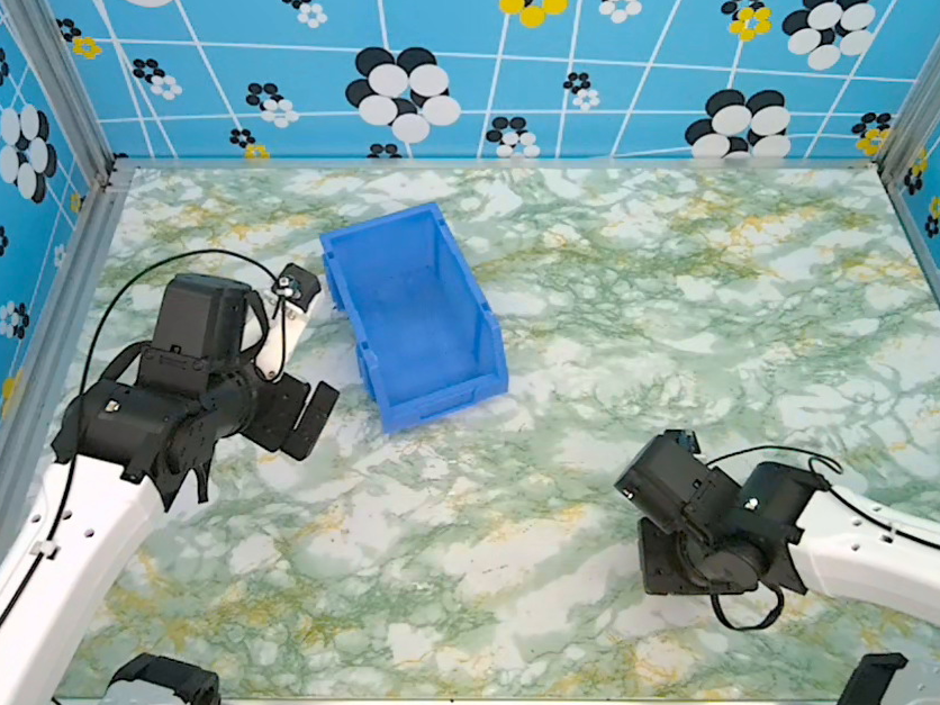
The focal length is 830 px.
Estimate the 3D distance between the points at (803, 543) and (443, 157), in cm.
78.6
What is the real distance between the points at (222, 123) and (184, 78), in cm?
9.1
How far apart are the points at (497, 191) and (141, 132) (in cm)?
53.4
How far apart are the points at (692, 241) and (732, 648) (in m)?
0.52
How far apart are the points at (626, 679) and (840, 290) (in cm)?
57.0
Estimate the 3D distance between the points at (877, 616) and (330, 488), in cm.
57.5
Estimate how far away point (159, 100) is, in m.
1.18
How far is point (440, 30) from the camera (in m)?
1.10
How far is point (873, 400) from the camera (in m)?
0.98
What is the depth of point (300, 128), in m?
1.22
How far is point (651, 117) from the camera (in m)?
1.21
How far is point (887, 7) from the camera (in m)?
1.06
